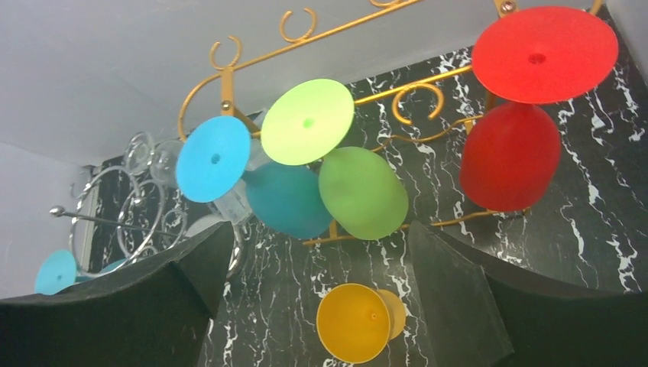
Of the spot at (158, 170) and the spot at (532, 191), the camera is farther from the spot at (158, 170).
Of the spot at (135, 157) and the spot at (584, 70), the camera is farther from the spot at (135, 157).
Of the spot at (56, 344) and the spot at (314, 293), the camera is farther from the spot at (314, 293).
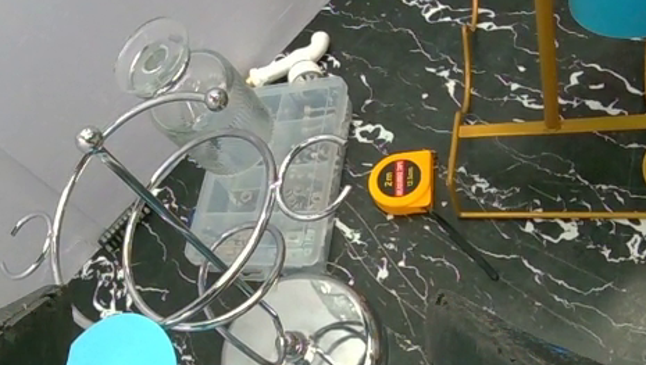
Of the spot at (161, 336) and the spot at (245, 97), the camera is farther from the spot at (245, 97).
Of the spot at (611, 294) and the spot at (104, 64), the camera is farther from the spot at (104, 64).
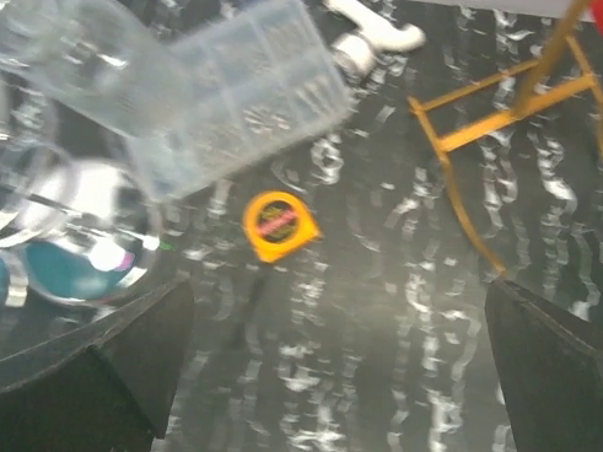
Of the spot at (9, 391) and the spot at (25, 300), the camera is farther from the spot at (25, 300).
Of the spot at (323, 1) and the spot at (146, 114), the camera is farther from the spot at (323, 1).
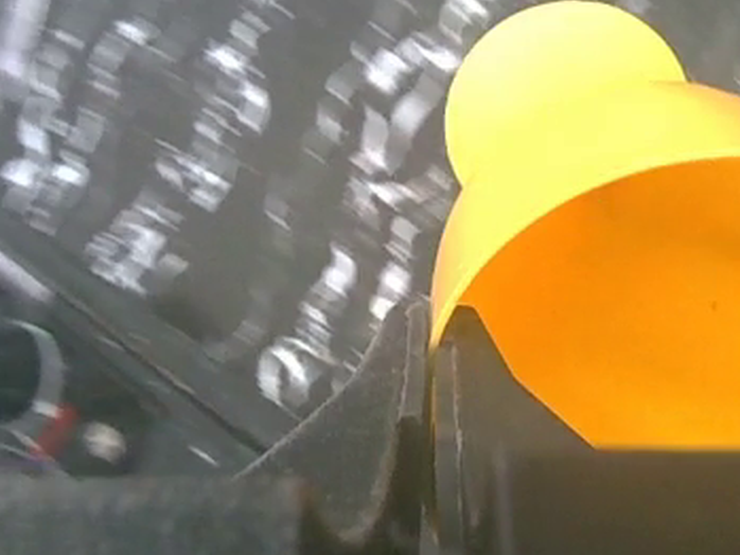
Of the spot at (728, 64) and the spot at (389, 126), the camera is farther from the spot at (389, 126).
Of the spot at (60, 323) and the spot at (261, 399), the camera is farther from the spot at (60, 323).
